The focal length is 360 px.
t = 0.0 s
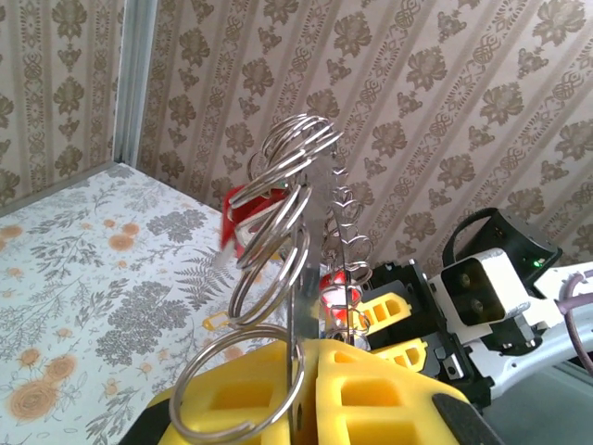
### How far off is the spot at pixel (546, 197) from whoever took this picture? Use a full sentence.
The distance from the camera to the spot at pixel (546, 197) is 65.9 centimetres.

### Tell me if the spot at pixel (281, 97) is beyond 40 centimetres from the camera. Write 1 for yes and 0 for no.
1

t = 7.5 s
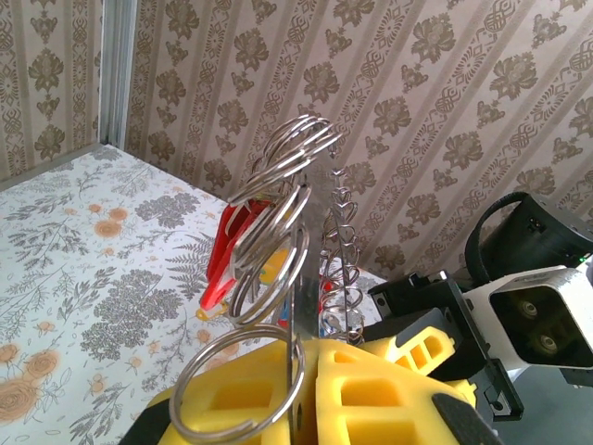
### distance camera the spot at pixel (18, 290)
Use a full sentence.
From the lens, the spot at pixel (18, 290) is about 46.3 centimetres away.

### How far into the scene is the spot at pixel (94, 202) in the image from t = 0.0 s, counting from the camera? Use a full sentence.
Along the camera's viewing axis, the spot at pixel (94, 202) in the image from t = 0.0 s is 69.2 centimetres out.

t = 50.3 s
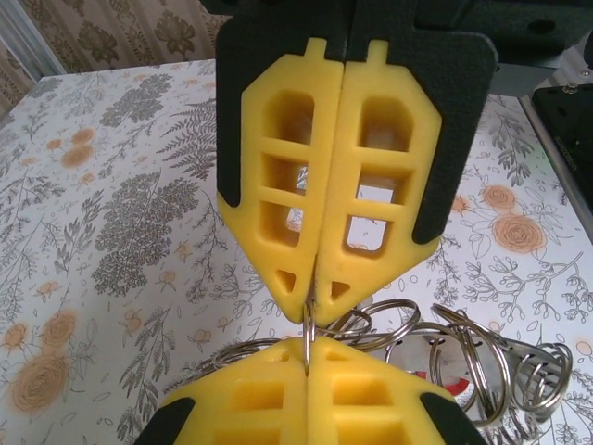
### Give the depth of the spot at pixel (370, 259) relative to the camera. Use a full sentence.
From the viewpoint of this photo, the spot at pixel (370, 259) is 8.1 centimetres away.

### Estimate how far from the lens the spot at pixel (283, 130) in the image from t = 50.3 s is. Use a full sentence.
The distance from the camera to the spot at pixel (283, 130) in the image from t = 50.3 s is 8.7 centimetres.

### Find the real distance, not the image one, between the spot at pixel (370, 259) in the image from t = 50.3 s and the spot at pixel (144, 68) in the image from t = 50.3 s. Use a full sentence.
The real-world distance between the spot at pixel (370, 259) in the image from t = 50.3 s and the spot at pixel (144, 68) in the image from t = 50.3 s is approximately 62.0 centimetres.

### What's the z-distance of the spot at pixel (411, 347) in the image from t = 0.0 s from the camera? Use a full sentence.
The spot at pixel (411, 347) in the image from t = 0.0 s sits 24.4 centimetres from the camera.

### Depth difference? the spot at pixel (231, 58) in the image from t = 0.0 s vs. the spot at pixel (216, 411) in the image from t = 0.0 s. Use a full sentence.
With the spot at pixel (216, 411) in the image from t = 0.0 s set to zero depth, the spot at pixel (231, 58) in the image from t = 0.0 s sits at 64.3 centimetres.

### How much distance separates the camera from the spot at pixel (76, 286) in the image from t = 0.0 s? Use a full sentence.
The distance between the lens and the spot at pixel (76, 286) in the image from t = 0.0 s is 53.7 centimetres.

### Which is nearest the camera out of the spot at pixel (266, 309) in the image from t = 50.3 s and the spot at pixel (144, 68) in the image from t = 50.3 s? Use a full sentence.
Weighing the spot at pixel (266, 309) in the image from t = 50.3 s against the spot at pixel (144, 68) in the image from t = 50.3 s for camera distance, the nearer is the spot at pixel (266, 309) in the image from t = 50.3 s.

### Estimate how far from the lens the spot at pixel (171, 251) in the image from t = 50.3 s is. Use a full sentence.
The depth at the spot at pixel (171, 251) in the image from t = 50.3 s is 33.8 centimetres.

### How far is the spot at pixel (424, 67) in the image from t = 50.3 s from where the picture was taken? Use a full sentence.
Judging by eye, the spot at pixel (424, 67) in the image from t = 50.3 s is 6.5 centimetres from the camera.

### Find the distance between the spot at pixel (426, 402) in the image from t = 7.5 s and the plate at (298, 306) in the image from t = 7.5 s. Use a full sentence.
The vector from the spot at pixel (426, 402) in the image from t = 7.5 s to the plate at (298, 306) in the image from t = 7.5 s has a length of 3.1 centimetres.

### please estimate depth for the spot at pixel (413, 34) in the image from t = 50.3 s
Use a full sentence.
The z-distance from the camera to the spot at pixel (413, 34) in the image from t = 50.3 s is 6.4 centimetres.

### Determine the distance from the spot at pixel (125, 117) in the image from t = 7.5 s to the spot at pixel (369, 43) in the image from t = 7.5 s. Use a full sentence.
distance from the spot at pixel (125, 117) in the image from t = 7.5 s to the spot at pixel (369, 43) in the image from t = 7.5 s is roughly 54.4 centimetres

